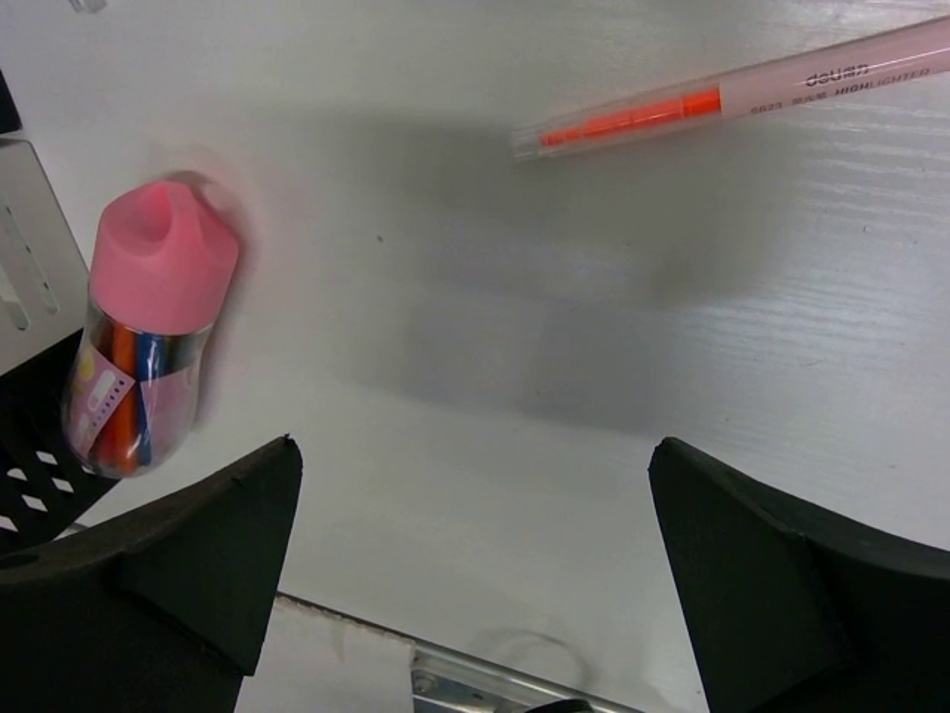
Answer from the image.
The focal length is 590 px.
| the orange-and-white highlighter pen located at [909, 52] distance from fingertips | 131 millimeters |
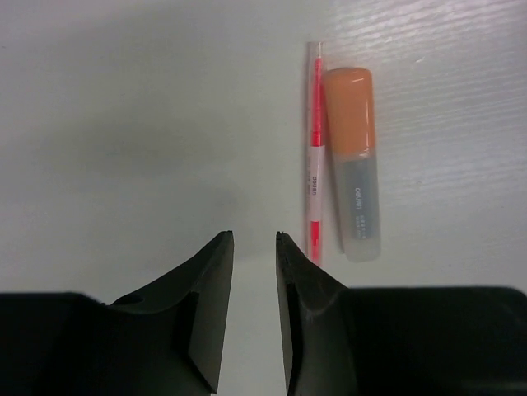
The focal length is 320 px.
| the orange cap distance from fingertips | 88 millimeters |
